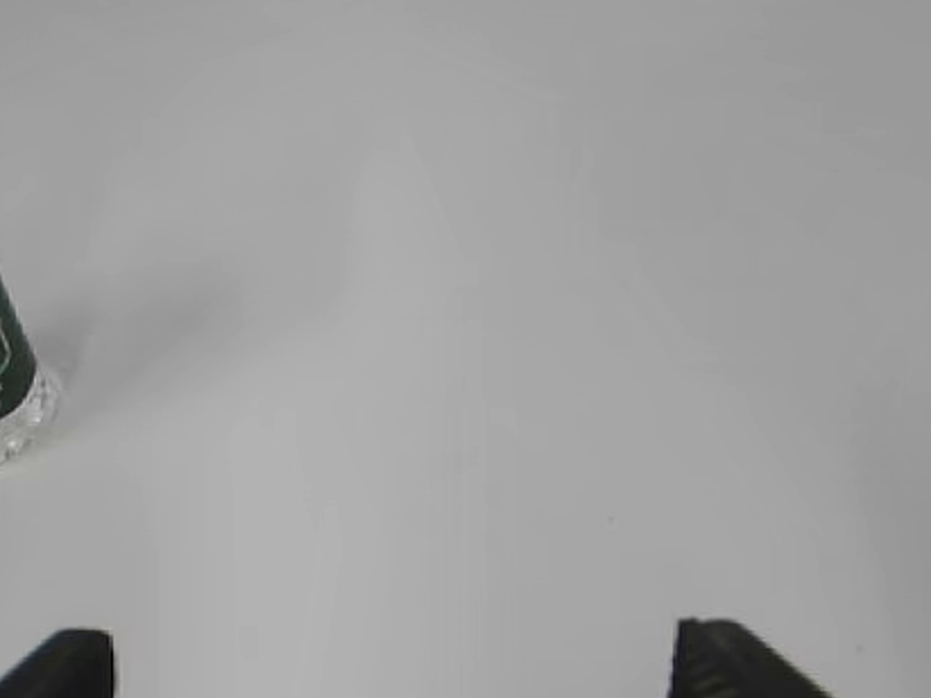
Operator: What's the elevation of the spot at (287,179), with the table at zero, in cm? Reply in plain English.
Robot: It's 0.0 cm up.
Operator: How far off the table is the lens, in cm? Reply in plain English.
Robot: It's 33.9 cm up.
